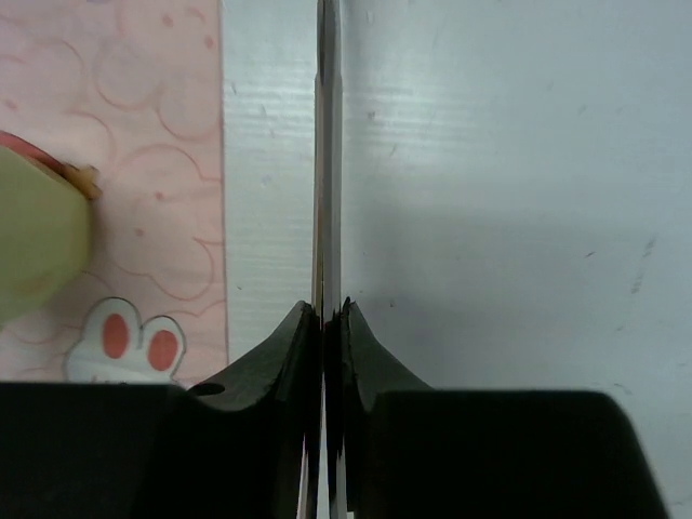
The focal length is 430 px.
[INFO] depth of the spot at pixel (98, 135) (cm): 19.7
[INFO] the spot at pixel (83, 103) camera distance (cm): 19.4
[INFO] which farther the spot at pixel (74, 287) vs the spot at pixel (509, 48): spot at pixel (74, 287)
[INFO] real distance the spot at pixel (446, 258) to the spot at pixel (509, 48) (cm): 9.0
